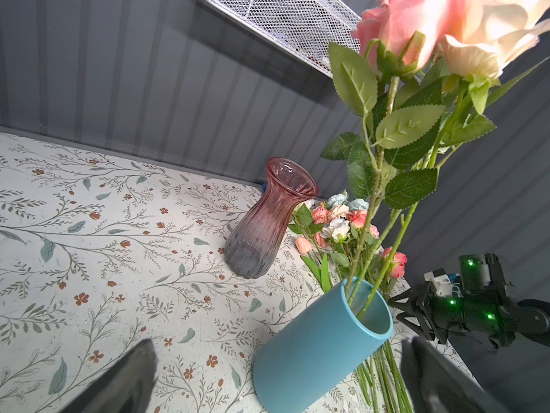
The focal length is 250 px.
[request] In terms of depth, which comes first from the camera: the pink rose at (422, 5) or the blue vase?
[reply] the pink rose
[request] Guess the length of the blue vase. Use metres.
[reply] 0.220 metres
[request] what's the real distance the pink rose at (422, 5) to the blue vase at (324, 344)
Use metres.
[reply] 0.295 metres
